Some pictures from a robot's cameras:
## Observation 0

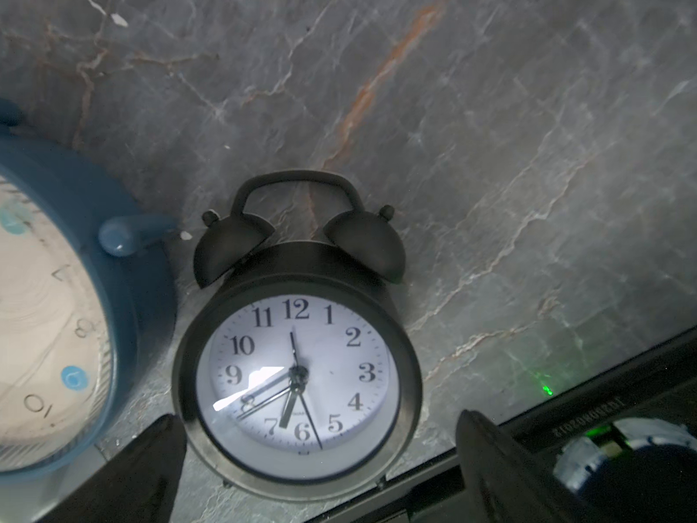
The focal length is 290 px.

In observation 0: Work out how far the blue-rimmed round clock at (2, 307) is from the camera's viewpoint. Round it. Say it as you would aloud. Nine centimetres.
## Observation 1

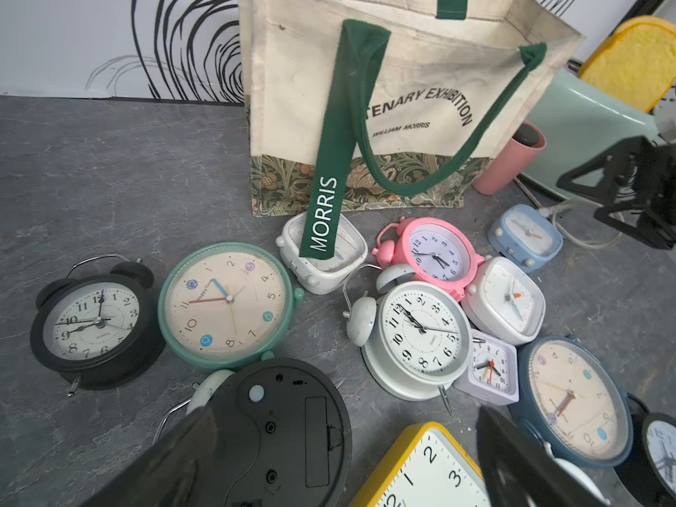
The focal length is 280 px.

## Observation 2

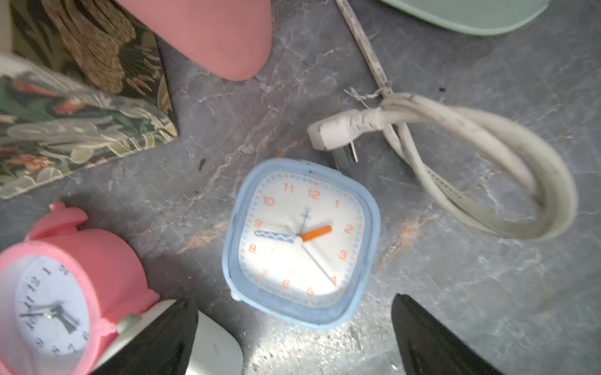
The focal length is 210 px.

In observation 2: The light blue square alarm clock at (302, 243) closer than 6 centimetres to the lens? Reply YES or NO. NO.
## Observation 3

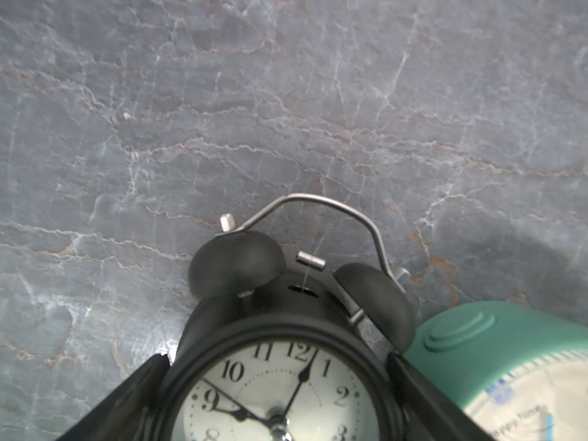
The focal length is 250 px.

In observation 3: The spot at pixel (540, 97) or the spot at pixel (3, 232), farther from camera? The spot at pixel (540, 97).
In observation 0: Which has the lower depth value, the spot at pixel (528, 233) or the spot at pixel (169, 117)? The spot at pixel (169, 117).
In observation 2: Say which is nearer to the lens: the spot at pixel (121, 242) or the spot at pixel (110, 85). The spot at pixel (110, 85).
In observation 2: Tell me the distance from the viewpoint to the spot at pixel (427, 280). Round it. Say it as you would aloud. Fifteen centimetres.
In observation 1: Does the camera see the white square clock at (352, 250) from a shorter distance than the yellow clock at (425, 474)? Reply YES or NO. NO.
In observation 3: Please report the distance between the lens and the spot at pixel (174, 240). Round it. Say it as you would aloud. Eleven centimetres.
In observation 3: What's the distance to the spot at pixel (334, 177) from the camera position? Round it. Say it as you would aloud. Twelve centimetres.
